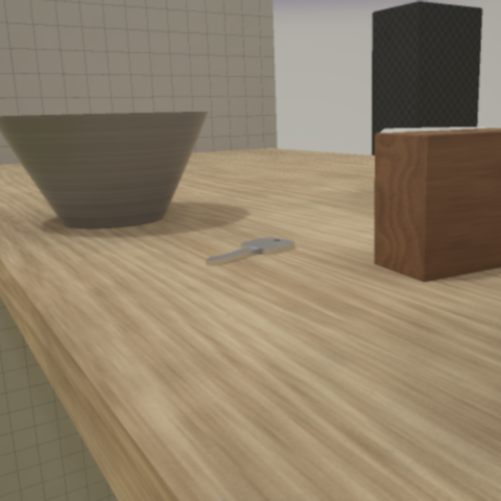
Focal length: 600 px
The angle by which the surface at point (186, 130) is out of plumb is 25 deg.
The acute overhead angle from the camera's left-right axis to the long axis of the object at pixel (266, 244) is 46 deg.
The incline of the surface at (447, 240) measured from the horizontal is 90 deg.
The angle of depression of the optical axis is 13 deg.
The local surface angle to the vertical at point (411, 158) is 0 deg.
